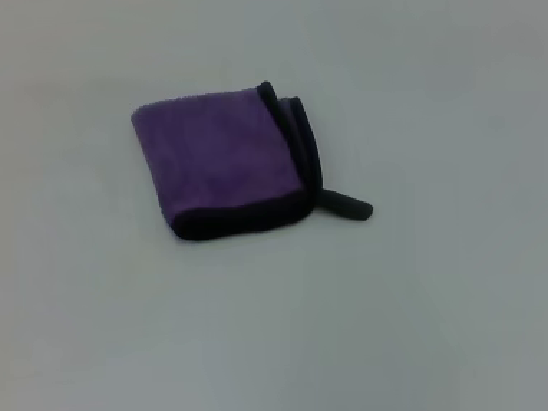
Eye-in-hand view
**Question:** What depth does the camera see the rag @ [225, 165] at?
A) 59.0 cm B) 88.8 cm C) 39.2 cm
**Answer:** A)

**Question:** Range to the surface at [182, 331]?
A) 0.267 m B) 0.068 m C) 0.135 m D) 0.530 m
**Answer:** D)

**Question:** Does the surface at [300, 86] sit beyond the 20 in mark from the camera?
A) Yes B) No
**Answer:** A)

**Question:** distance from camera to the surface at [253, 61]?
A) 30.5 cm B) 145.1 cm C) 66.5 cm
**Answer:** C)

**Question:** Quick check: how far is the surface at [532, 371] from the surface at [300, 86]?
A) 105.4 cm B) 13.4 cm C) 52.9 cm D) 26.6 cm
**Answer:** D)

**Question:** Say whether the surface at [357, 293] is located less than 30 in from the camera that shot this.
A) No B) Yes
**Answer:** B)

